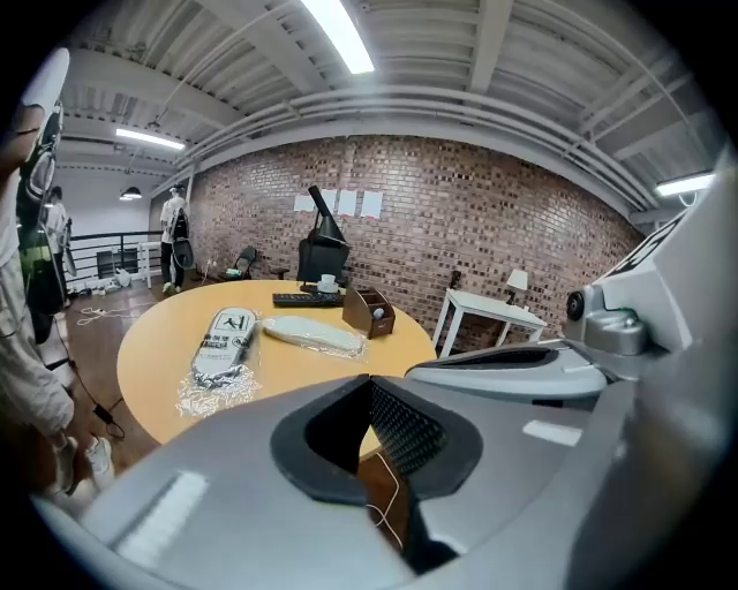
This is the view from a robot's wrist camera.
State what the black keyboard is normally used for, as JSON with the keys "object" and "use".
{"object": "keyboard", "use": "typing text and commands into a computer"}
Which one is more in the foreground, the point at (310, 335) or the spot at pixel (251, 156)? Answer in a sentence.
Comparing the point at (310, 335) with the spot at pixel (251, 156), the nearer to the camera is the point at (310, 335).
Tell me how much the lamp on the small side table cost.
Can't tell from the photo.
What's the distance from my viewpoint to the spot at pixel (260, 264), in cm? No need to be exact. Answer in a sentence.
The scene depth at the spot at pixel (260, 264) is 240 cm.
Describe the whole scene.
A fisheye view shows a room with a brick wall, a pale ceiling with exposed beams and pipes, and bright strip lights. A round yellowish table holds plastic-wrapped items, a keyboard, a cup and a brown organizer, with a grey gripper in the foreground. People are standing on the left side of the room.
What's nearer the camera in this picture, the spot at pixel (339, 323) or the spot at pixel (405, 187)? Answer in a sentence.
Between the spot at pixel (339, 323) and the spot at pixel (405, 187), the one that comes first in depth is the spot at pixel (339, 323).
